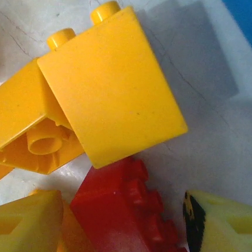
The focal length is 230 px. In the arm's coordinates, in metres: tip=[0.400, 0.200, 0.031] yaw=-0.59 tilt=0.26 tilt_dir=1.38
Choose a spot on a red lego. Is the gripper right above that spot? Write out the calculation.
Red lego: pixel (116, 207)
Spot straight below the gripper: (122, 202)
Gap right in the image ~ -0.001 m
Gap up in the image ~ 0.009 m, after correcting for the viewing angle (in raw pixels, the point is below the landing spot)
Image right, in the arm's axes = (cos(yaw), sin(yaw)) = (cos(-0.59), sin(-0.59)) = (0.831, -0.556)
Image up, in the arm's axes = (-sin(yaw), cos(yaw)) = (0.556, 0.831)
Move = gap right * image right + gap up * image up = -0.001 * (0.831, -0.556) + 0.009 * (0.556, 0.831) = (0.004, 0.008) m
Goal = tip + move = (0.400, 0.200) + (0.004, 0.008) = (0.404, 0.208) m
Distance to move = sqrt(0.004**2 + 0.008**2) = 0.009 m
Lined up (within 0.02 m)? 0.009 < 0.02, so yes
